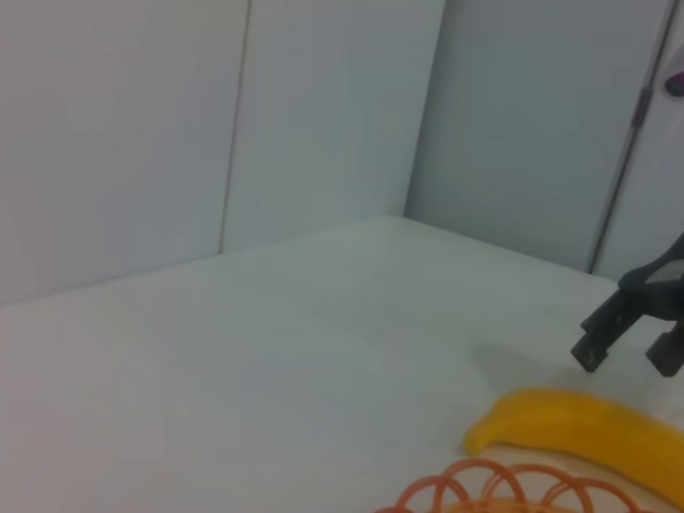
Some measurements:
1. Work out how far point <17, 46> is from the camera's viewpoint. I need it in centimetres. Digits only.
51.0
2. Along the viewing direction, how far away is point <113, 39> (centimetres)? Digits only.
57.5
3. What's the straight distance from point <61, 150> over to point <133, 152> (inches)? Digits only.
2.7
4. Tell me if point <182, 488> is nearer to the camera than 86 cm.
yes
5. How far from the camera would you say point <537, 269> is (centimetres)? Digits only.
92.2
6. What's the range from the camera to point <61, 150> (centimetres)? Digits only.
56.2
